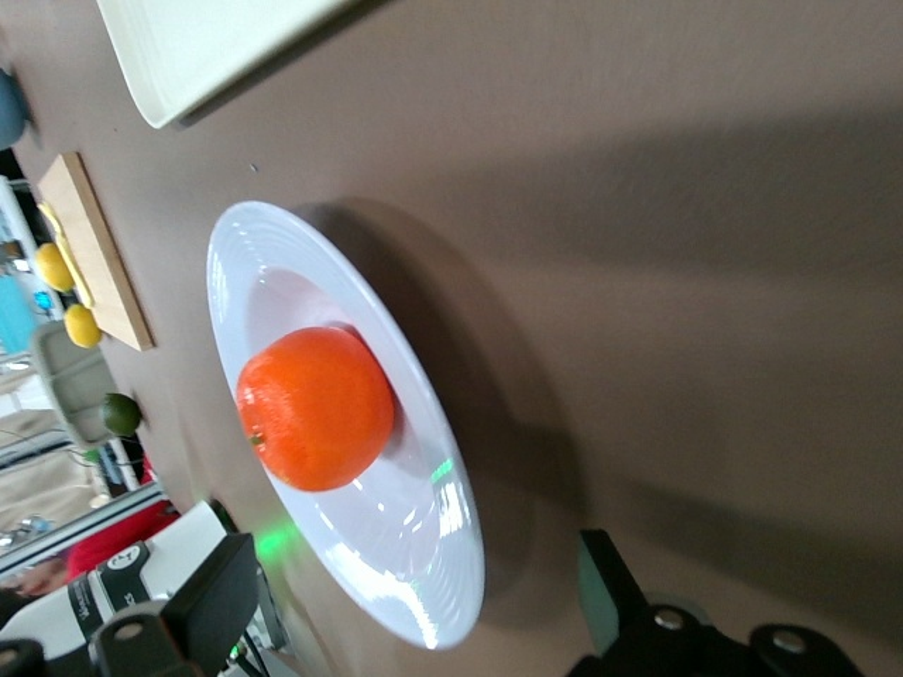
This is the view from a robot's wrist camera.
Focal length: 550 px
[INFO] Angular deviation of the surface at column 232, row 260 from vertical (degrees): 74
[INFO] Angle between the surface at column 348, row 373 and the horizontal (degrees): 88
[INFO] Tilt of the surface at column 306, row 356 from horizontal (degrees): 80
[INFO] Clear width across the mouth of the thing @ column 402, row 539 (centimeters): 19.9
